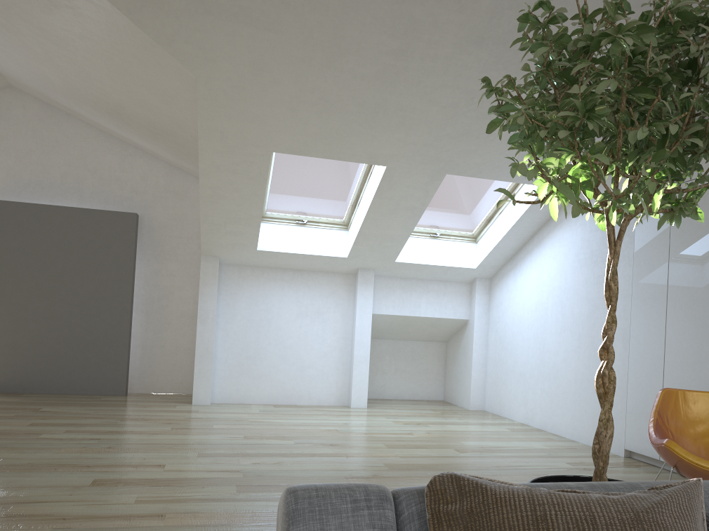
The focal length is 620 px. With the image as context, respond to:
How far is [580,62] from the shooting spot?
1.58 m

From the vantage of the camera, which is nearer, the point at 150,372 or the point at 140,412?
the point at 140,412

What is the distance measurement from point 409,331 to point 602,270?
3.31 metres

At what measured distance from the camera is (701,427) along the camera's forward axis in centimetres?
352

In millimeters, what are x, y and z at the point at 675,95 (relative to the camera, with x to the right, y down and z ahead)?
(782, -413, 1507)

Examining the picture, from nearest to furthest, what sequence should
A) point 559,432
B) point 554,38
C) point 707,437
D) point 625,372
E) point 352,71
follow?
point 554,38, point 707,437, point 352,71, point 625,372, point 559,432

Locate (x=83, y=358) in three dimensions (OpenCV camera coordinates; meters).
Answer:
(-3.24, 1.12, 7.64)

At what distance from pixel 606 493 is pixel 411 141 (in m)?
4.63

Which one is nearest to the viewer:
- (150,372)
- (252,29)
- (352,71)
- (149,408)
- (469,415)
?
(252,29)

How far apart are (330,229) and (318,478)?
3922 mm

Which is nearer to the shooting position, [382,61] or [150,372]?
[382,61]

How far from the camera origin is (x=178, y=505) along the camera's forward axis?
3250 mm

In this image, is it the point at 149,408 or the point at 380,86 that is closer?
the point at 380,86

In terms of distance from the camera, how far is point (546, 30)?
181cm

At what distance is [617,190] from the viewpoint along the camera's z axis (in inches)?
63.5

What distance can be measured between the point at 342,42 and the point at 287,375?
427 centimetres

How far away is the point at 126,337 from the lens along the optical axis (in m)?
7.76

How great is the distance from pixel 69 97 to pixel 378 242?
3780 mm

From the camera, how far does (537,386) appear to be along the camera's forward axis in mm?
6611

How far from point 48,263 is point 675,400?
6.94 meters

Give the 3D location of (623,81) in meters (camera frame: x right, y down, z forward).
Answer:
(0.67, -0.46, 1.55)

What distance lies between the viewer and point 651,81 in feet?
5.01

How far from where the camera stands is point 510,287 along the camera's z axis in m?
7.47
